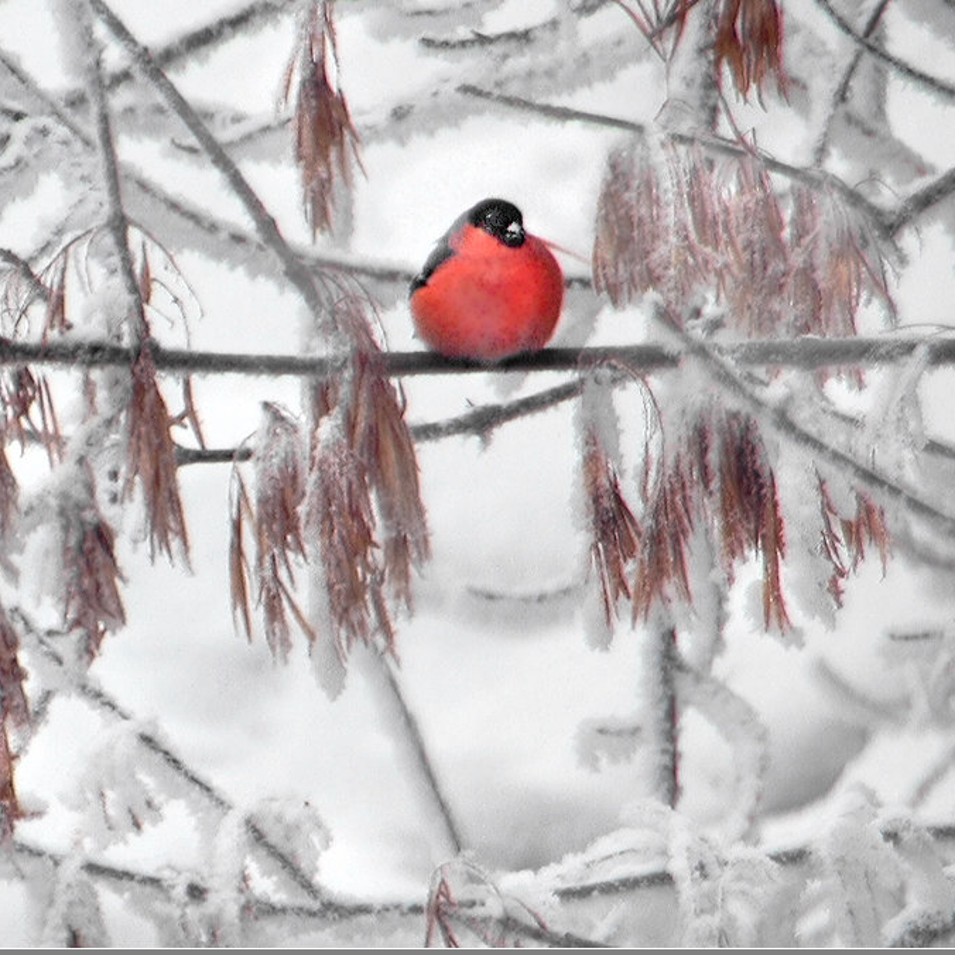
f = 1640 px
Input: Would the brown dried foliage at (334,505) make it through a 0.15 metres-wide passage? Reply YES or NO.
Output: YES
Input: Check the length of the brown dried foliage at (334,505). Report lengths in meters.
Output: It comes to about 0.19 metres.
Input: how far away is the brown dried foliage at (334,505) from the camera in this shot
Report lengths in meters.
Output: Estimated at 0.86 metres.
